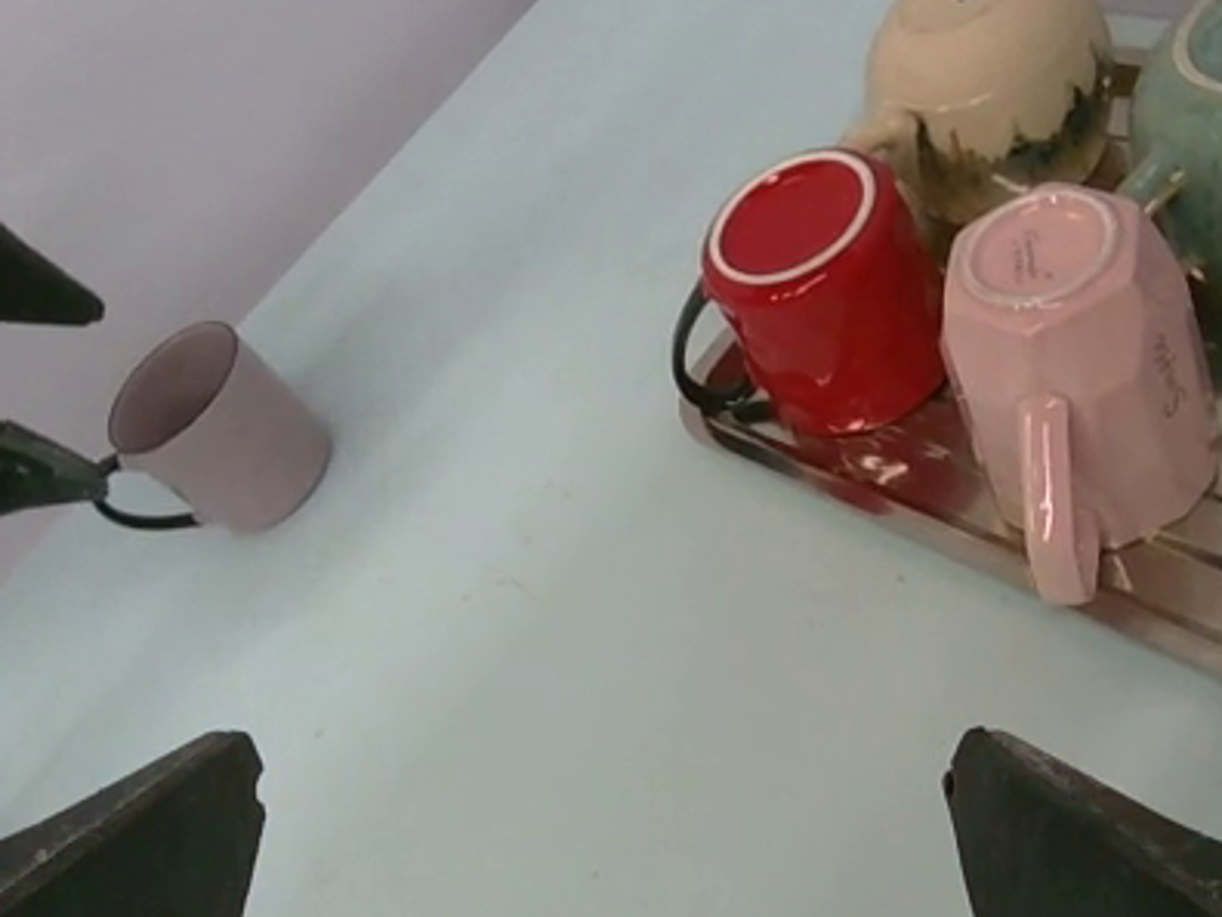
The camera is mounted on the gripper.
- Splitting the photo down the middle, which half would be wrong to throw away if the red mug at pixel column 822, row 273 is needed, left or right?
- right
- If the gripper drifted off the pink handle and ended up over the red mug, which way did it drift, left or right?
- left
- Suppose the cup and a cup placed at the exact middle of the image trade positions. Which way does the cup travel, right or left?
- left
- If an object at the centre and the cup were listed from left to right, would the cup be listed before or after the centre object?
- after
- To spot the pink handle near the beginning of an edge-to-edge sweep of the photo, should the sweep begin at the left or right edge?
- right
